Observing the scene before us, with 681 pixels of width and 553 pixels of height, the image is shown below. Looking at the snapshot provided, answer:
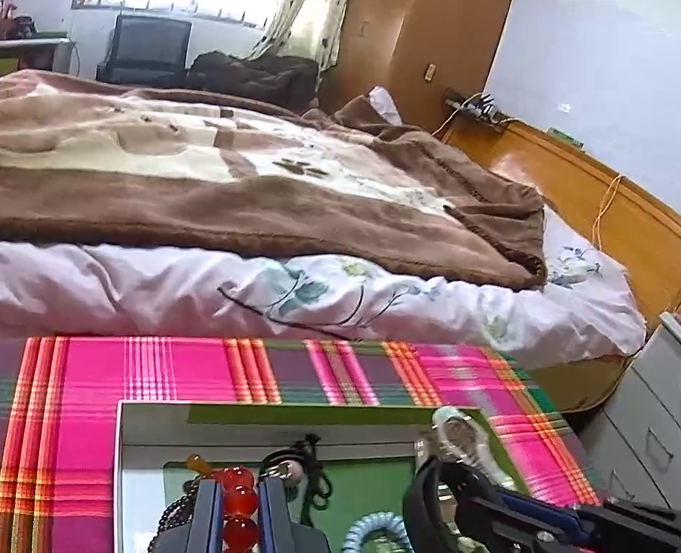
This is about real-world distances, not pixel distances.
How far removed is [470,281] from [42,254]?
0.702 metres

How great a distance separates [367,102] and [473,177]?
0.699m

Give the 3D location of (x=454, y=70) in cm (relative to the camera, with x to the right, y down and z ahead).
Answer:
(61.4, -106.2, 204.3)

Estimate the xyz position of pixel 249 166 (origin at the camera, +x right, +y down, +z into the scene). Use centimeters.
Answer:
(-18.3, -23.7, 91.3)

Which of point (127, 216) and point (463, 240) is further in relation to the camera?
point (463, 240)

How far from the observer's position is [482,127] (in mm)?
2013

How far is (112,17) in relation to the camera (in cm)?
198.1

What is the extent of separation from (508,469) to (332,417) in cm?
12.7

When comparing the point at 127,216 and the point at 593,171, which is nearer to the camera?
the point at 127,216

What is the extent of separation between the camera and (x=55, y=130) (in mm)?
650

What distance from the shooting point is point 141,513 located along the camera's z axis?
17.3 cm

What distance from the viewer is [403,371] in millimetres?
363

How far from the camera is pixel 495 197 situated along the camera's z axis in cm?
136.7

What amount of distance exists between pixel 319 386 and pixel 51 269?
1.041ft

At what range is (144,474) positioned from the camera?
194 mm

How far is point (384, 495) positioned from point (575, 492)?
0.199 metres

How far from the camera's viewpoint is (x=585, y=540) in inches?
5.69

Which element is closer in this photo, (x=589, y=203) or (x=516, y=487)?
(x=516, y=487)

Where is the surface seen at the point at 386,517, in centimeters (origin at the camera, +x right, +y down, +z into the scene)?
(3.0, 12.9, 21.7)

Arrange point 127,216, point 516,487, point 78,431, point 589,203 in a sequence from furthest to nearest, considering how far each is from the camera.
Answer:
point 589,203 → point 127,216 → point 516,487 → point 78,431

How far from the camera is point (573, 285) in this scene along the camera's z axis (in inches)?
41.97

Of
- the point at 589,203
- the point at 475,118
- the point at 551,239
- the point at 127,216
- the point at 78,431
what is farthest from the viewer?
the point at 475,118

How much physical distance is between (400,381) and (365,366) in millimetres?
31
